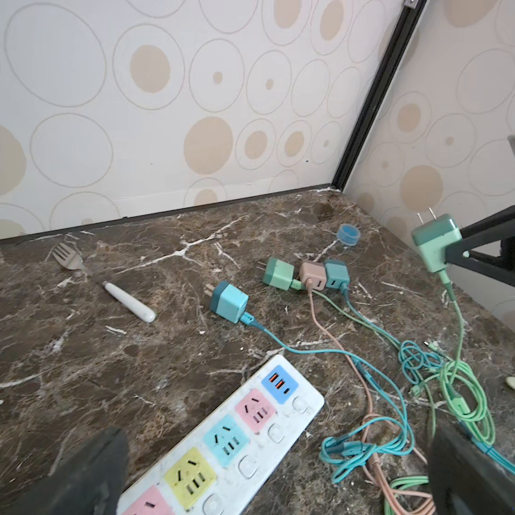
Q1. Would nudging the power strip near (186, 502) a little to the left in the camera's view make the gap between the power strip near (186, 502) and the gripper larger or smaller? Return JSON.
A1. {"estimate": "larger"}

Q2. To guard the power strip near (186, 502) against a sideways collision with the fork near (65, 253), on which side of the power strip near (186, 502) should a bumper go, left or right? Return JSON.
A2. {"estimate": "left"}

Q3. Someone says the fork near (65, 253) is farther from the camera than the power strip near (186, 502). Are they right? Return JSON.
A3. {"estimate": "yes"}

Q4. In the picture, is moving to the fork near (65, 253) from the centre a move away from or towards the right edge? Return JSON.
A4. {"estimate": "away from"}

